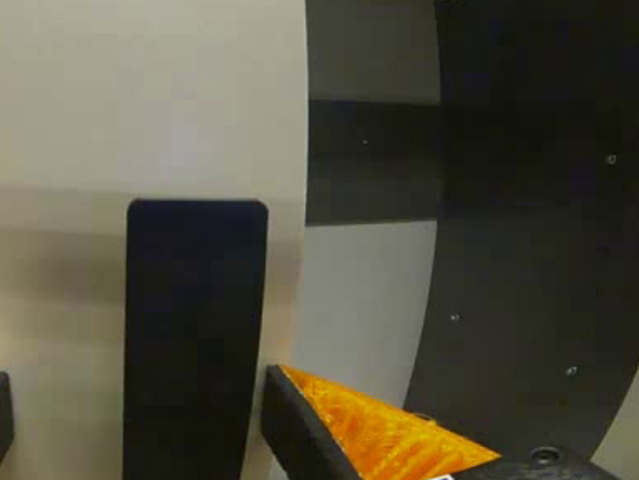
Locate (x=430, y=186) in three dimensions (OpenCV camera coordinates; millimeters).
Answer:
(103, -50, 479)

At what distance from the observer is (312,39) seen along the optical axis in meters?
0.412

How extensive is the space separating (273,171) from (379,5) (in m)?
0.358

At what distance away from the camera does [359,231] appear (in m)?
0.463

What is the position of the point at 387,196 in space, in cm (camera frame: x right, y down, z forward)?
(6.1, -4.1, 46.6)

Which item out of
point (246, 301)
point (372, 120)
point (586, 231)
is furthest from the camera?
point (372, 120)

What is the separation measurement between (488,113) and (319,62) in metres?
0.149

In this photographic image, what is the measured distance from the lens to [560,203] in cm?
34.8

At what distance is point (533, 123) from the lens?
0.363 m

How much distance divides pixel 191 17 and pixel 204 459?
130 mm

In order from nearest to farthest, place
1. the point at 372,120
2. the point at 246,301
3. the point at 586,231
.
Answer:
the point at 246,301 → the point at 586,231 → the point at 372,120

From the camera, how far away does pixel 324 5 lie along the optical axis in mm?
409

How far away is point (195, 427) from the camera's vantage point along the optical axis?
4.70 inches

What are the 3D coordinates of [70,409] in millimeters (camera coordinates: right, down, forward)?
(-67, 59, 136)

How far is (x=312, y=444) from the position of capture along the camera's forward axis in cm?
11.7

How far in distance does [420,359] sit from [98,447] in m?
0.413

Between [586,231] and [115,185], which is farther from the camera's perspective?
[586,231]

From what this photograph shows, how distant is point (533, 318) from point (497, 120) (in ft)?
0.561

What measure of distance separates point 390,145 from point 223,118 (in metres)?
0.339

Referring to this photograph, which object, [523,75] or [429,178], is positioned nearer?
[523,75]

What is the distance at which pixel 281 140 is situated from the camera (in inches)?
5.56

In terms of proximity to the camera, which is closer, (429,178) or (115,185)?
(115,185)

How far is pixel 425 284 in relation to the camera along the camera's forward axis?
501 millimetres
